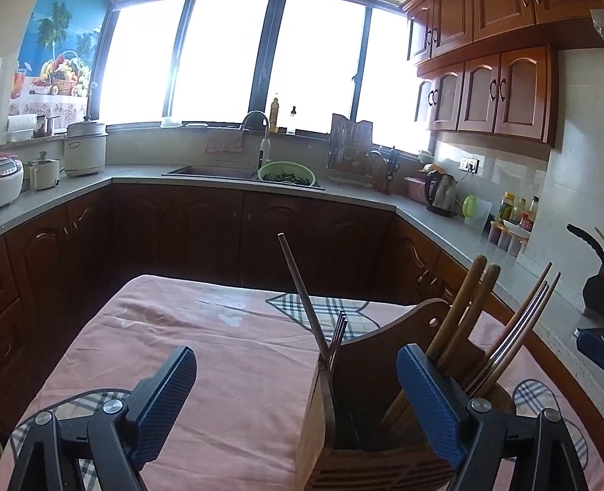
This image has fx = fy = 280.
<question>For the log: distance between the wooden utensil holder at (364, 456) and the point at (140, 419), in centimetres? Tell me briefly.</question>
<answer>Estimated: 13.0 centimetres.</answer>
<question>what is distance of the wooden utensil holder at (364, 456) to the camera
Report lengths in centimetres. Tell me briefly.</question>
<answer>Estimated at 13.3 centimetres.</answer>
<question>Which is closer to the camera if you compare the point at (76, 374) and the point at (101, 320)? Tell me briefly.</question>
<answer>Should be the point at (76, 374).</answer>
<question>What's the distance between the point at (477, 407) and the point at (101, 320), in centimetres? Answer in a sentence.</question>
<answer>They're about 44.7 centimetres apart.</answer>
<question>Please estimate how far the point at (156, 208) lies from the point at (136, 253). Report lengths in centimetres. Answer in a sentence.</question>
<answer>It comes to 27.5 centimetres.</answer>
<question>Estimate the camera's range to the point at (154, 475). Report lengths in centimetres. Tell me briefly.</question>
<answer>Roughly 16.6 centimetres.</answer>
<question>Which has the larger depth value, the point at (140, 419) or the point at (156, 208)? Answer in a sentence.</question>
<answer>It would be the point at (156, 208).</answer>
